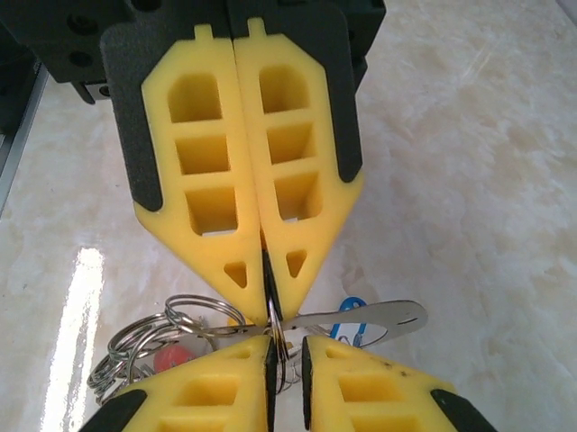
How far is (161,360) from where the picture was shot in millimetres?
223

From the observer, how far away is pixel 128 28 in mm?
73

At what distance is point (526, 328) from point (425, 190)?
0.143 metres

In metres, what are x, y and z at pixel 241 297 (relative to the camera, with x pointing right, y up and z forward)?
(-0.011, -0.018, 0.080)

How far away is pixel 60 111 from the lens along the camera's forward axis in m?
0.329

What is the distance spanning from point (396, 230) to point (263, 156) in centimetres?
25.7

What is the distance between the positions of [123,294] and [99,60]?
197 millimetres

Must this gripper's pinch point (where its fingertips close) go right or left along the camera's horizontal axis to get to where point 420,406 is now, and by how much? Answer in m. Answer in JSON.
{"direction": "right", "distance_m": 0.021}

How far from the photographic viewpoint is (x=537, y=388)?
262mm

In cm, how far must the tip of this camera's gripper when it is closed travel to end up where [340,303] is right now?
18.8

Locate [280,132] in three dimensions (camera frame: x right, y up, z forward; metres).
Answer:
(-0.002, 0.020, 0.081)

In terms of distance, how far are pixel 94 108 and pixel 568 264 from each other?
1.527 ft

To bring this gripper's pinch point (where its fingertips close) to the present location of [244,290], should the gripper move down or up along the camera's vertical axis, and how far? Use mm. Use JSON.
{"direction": "up", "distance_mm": 19}

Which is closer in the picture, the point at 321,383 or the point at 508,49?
the point at 321,383

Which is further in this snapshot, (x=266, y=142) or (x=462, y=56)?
(x=462, y=56)

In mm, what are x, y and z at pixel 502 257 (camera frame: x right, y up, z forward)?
(191, -34, 315)

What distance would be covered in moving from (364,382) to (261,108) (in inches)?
2.43

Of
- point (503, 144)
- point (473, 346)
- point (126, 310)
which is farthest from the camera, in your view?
point (503, 144)

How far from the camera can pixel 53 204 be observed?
0.926 feet

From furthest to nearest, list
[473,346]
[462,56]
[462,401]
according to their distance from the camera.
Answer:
[462,56] > [473,346] > [462,401]

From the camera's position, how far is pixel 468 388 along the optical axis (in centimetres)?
25.6

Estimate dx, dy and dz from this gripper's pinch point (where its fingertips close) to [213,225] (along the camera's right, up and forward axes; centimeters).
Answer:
(-2.1, 3.4, 0.1)

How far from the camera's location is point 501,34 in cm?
49.8

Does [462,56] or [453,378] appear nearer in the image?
[453,378]

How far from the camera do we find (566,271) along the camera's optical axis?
316 millimetres

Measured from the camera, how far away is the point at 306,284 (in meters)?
0.084

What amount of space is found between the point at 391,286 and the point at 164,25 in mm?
258
